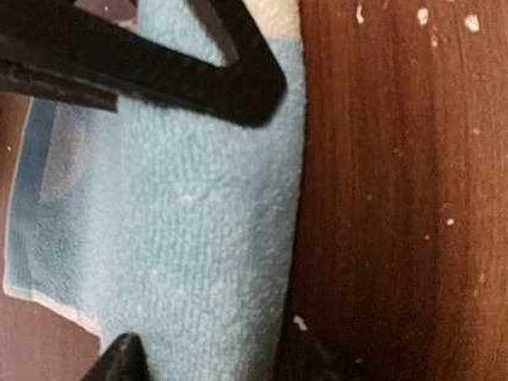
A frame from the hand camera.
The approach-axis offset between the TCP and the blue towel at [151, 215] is 1 cm.
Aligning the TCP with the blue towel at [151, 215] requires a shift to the left.
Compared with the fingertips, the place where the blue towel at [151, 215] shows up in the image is higher.
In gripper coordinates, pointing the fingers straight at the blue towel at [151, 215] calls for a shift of 2 cm to the left and 4 cm up.
